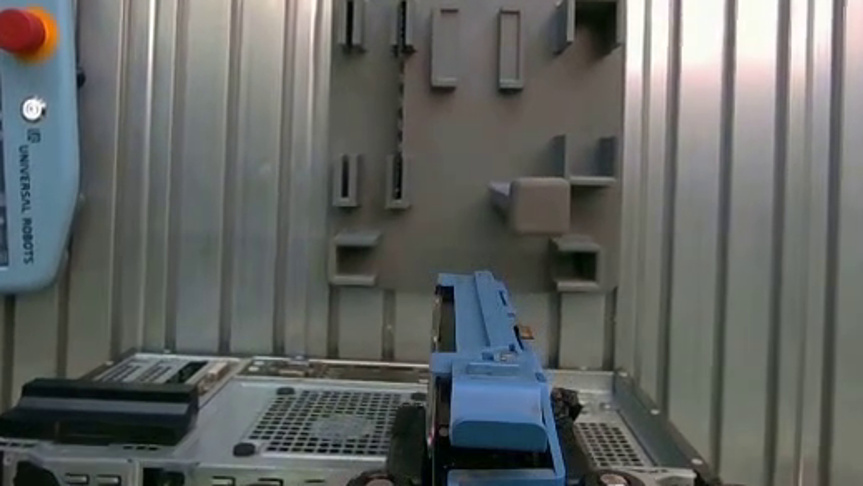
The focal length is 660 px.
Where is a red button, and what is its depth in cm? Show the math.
Position in the image: (19, 32)
Edges: (18, 9), (18, 54)
Size in pixels = 54 − 9 = 45 px
True size ≈ 2.8 cm
Depth = focal length × true size ÷ size in pixels = 660 × 2.8 ÷ 45 = 41.1 cm
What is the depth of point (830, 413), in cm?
47.1
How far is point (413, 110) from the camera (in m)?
0.465
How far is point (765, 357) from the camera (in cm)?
47.2
